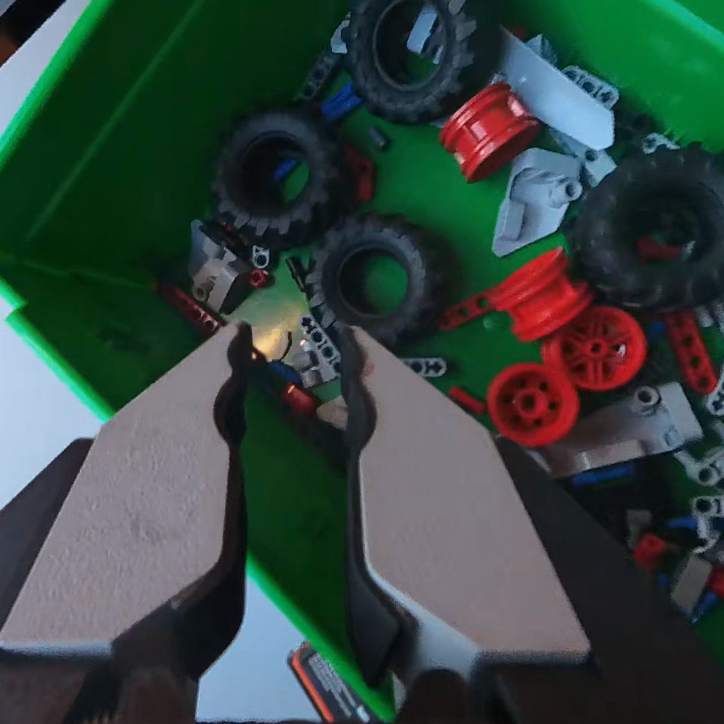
Looking at the spot at (128, 663) and the spot at (534, 224), the camera sits closer to the spot at (128, 663).
Between the spot at (683, 291) and the spot at (195, 379), the object deeper in the scene is the spot at (683, 291).
The camera is separated from the spot at (687, 156) by 20.1 cm.
The range from the camera to the spot at (16, 387) is 26.5 cm.
The distance from the camera to the spot at (178, 333) is 23.3 cm.
The actual distance between the spot at (16, 387) and the spot at (128, 663) is close to 25.7 cm.
A string stretched from the spot at (683, 291) to the spot at (687, 156) would measure 4.5 cm.
The direct distance between the spot at (178, 333) and the spot at (534, 224) works out to 15.3 cm.
